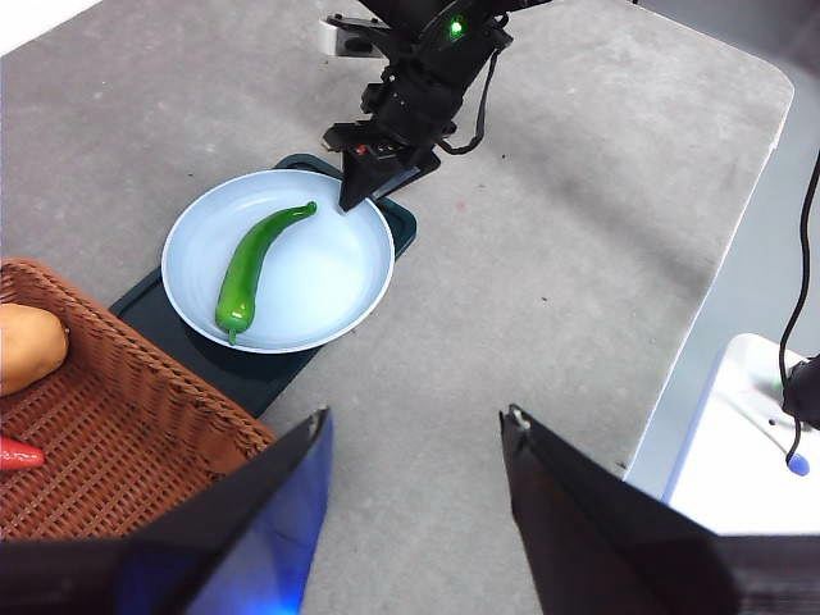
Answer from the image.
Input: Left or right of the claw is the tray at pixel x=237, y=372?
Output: I'm going with left.
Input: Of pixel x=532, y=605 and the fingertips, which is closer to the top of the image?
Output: The fingertips are closer to the top edge than pixel x=532, y=605.
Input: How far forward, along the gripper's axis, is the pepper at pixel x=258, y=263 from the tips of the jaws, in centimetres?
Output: Close to 38.5 centimetres.
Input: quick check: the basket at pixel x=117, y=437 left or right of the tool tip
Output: Left.
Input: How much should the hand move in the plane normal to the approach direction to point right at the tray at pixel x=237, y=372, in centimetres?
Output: In the gripper's frame, pointing the fingers straight at the tray at pixel x=237, y=372 calls for a shift of 15.0 centimetres left and 14.6 centimetres down.
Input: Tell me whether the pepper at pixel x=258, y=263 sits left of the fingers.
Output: yes
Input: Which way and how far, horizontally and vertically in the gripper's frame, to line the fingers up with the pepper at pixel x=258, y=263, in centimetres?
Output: It's 14.4 centimetres left and 7.2 centimetres down.
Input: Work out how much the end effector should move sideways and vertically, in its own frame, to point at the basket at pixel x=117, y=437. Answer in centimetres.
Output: It's 22.5 centimetres left and 17.0 centimetres down in the gripper's frame.
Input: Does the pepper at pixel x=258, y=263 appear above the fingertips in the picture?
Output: Yes.
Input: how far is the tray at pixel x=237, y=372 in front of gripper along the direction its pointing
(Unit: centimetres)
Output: The tray at pixel x=237, y=372: 31.7 centimetres.
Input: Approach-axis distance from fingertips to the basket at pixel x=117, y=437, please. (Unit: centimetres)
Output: 25.9 centimetres forward.
